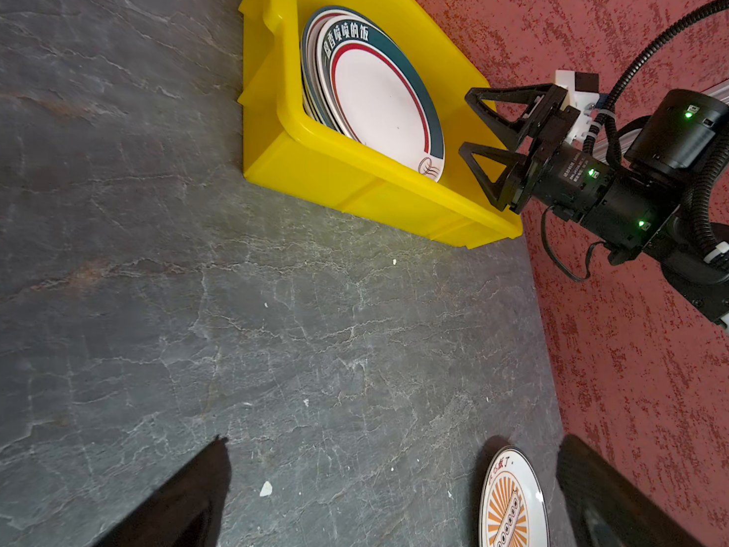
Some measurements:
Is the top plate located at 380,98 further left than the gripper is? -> yes
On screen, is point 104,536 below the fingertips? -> yes
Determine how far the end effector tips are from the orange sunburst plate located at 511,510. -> 44.2 cm
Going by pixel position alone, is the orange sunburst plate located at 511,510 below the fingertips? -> yes
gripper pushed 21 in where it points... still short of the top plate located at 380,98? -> no
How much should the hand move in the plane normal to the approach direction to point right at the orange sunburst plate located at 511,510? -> right 15.1 cm; down 37.0 cm
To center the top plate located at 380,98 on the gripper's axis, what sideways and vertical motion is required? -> left 1.6 cm; up 7.4 cm
